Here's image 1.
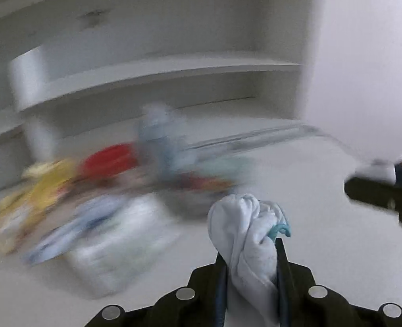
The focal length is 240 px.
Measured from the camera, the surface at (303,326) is 5.4 cm away.
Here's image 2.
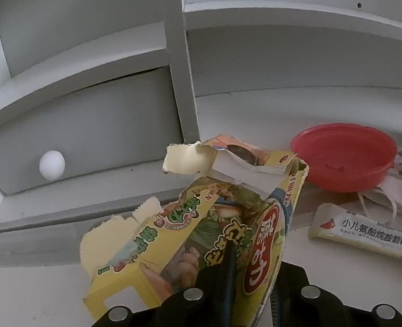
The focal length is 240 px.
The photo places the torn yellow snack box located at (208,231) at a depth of 12.4 cm.
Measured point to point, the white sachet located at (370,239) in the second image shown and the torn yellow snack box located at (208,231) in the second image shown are 12.7 cm apart.
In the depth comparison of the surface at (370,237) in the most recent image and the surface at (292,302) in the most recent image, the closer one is the surface at (292,302) in the most recent image.
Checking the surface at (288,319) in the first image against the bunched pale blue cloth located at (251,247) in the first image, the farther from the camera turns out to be the bunched pale blue cloth located at (251,247) in the first image.
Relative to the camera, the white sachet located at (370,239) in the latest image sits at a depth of 14.6 cm.
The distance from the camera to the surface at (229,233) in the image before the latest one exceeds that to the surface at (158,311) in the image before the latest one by 3.5 cm.
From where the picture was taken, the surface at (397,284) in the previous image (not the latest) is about 21.9 cm away.
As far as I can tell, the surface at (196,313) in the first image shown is 6.6 cm from the camera.
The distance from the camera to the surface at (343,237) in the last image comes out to 15.4 cm.
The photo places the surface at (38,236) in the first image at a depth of 29.6 cm.
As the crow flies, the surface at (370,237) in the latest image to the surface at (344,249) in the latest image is 2.3 cm.
